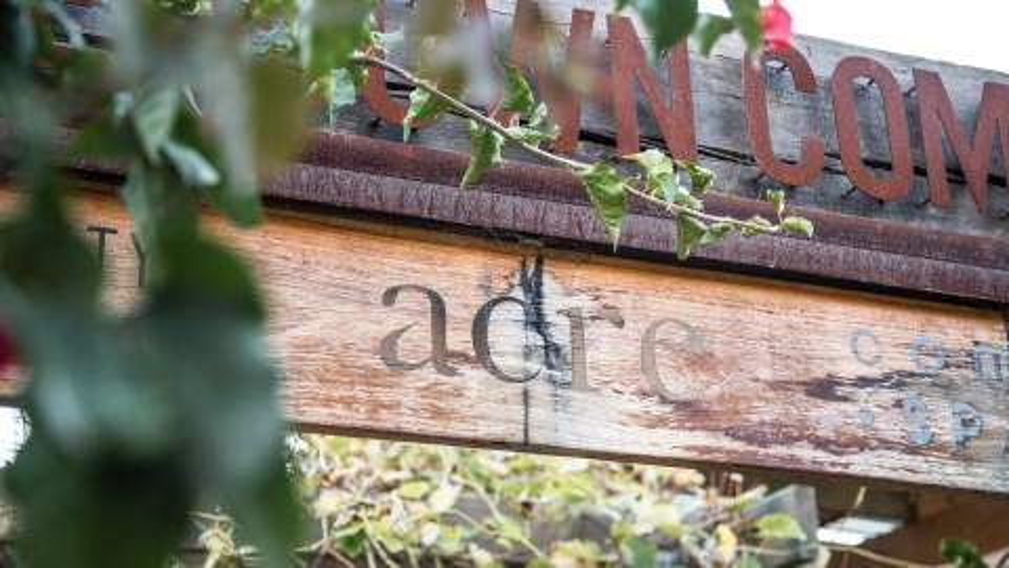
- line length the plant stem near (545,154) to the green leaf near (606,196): 0.3 ft.
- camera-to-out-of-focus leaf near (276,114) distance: 3.9 ft.
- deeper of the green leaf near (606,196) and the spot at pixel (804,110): The spot at pixel (804,110).
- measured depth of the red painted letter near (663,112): 9.5 ft.
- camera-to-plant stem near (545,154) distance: 7.9 ft.
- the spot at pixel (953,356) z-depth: 9.5 ft.
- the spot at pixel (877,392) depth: 9.2 ft.
